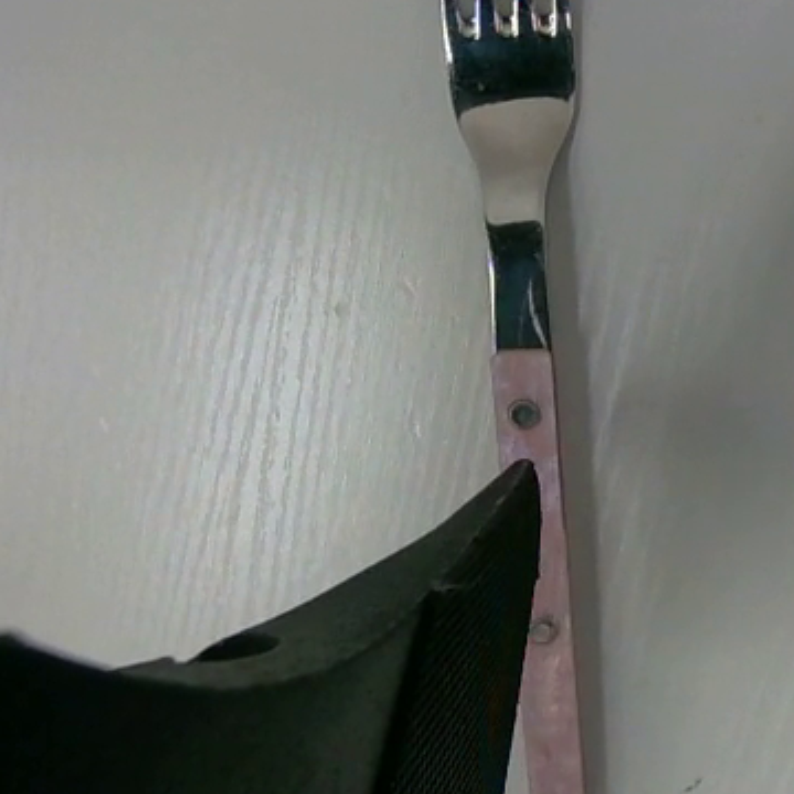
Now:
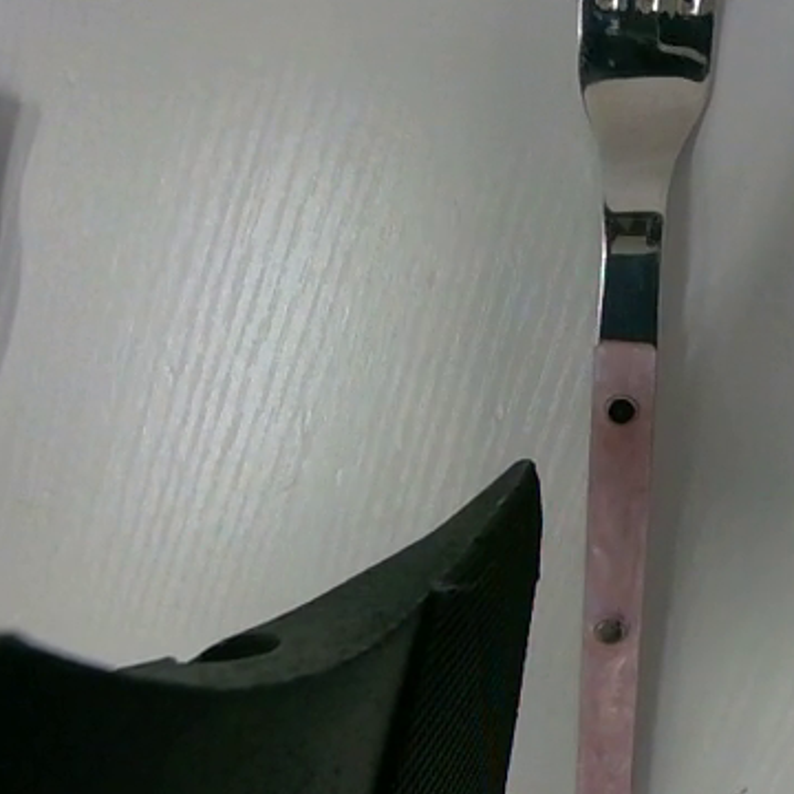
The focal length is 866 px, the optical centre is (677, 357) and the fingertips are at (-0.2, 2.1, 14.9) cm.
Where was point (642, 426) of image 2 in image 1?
[546, 429]
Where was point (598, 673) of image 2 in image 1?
[535, 672]
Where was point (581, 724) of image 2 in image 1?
[526, 724]
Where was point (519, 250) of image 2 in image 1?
[417, 271]
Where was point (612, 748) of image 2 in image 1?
[558, 747]
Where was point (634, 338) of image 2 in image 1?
[528, 345]
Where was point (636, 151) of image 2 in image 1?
[511, 166]
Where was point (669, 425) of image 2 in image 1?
[575, 426]
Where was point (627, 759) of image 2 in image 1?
[575, 758]
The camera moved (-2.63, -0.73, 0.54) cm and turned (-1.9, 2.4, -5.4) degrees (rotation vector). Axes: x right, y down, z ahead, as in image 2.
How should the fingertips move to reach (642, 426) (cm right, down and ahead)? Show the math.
Same point in image 1: (546, 429)
Lens distortion: small
Without the rotation = (546, 429) rotated by (1.9, -2.4, 5.4) degrees = (504, 386)
Shift in x = 504 - 642 = -138 px
Pixels from centre = 504 - 677 = -173 px
Depth = (focal length * move right - pixels from centre * move ahead) / shift = (866 * (-2.63) - (-173) * 0.54) / (-138) = (-2277.58 - (-93.42)) / (-138) = -2184.16 / (-138) = 15.8 cm
Right of the camera = (x - centre x) * depth / focal length = (642 - 677) * 15.8 / 866 = -0.6 cm
Down from the camera = (y - centre y) * depth / focal length = (426 - 357) * 15.8 / 866 = 1.3 cm
Offset = (right, down, depth) - fingertips = (-0.6, 1.3, 15.8) - (-0.2, 2.1, 14.9) = (-0.4, -0.8, 0.9) cm
Is that point where the fingertips would close? maybe
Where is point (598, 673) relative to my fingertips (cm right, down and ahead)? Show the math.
Same point in image 1: (535, 672)
Lens distortion: small
Without the rotation = (535, 672) rotated by (1.9, -2.4, 5.4) degrees = (472, 626)
Shift in x = 472 - 598 = -126 px
Pixels from centre = 472 - 677 = -205 px
Depth = (focal length * move right - pixels from centre * move ahead) / shift = (866 * (-2.63) - (-205) * 0.54) / (-126) = (-2277.58 - (-110.7)) / (-126) = -2166.88 / (-126) = 17.2 cm
Right of the camera = (x - centre x) * depth / focal length = (598 - 677) * 17.2 / 866 = -1.6 cm
Down from the camera = (y - centre y) * depth / focal length = (673 - 357) * 17.2 / 866 = 6.3 cm
Offset = (right, down, depth) - fingertips = (-1.6, 6.3, 17.2) - (-0.2, 2.1, 14.9) = (-1.4, 4.2, 2.3) cm
Is that point where the fingertips would close? no
